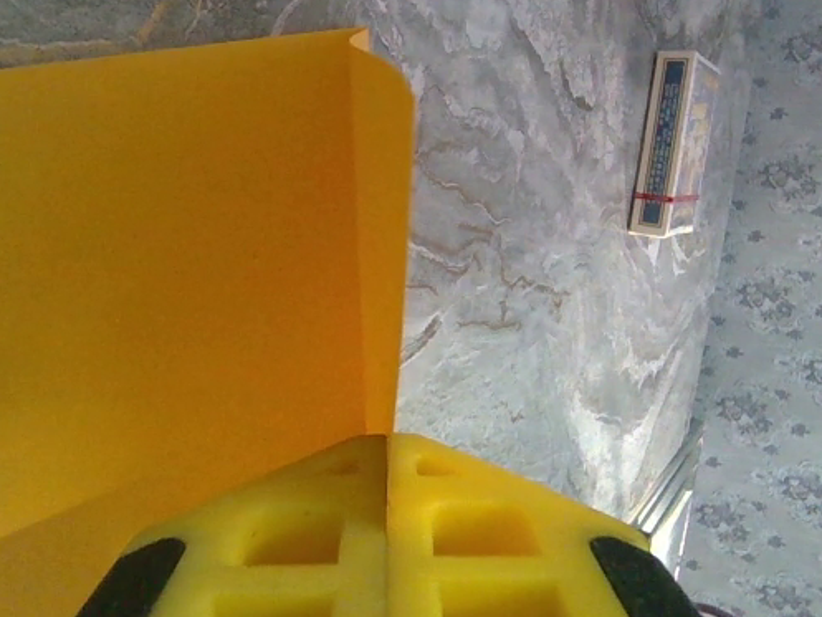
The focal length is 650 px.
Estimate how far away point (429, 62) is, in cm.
16.4
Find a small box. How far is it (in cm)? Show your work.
Pixel: (683, 95)
Opposite edges: (660, 236), (690, 52)
Apparent span = sqrt((690 - 660)^2 + (236 - 52)^2) = 186 px
Real span ≈ 8.8 cm
Depth = focal length * real span / apparent span = 650 * 8.8 / 186 = 30.8 cm
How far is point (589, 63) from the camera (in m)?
0.248
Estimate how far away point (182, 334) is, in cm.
11.5
